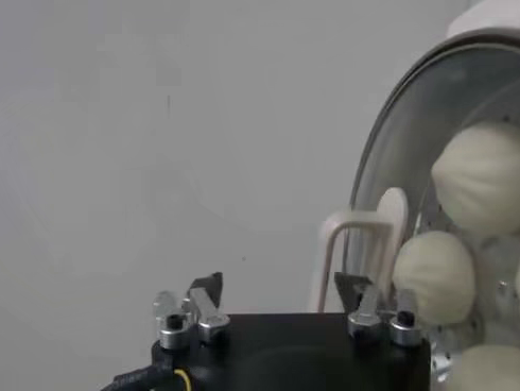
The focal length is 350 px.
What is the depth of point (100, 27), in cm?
51.0
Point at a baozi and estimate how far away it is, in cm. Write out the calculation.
Location: (433, 265)
Endpoints: (430, 232), (436, 324)
Span in pixels = sqrt((436 - 430)**2 + (324 - 232)**2) = 92 px
True span ~ 7.5 cm
Depth = focal length * true span / span in pixels = 350 * 7.5 / 92 = 28.5 cm
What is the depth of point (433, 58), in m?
0.238
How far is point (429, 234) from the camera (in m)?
0.299
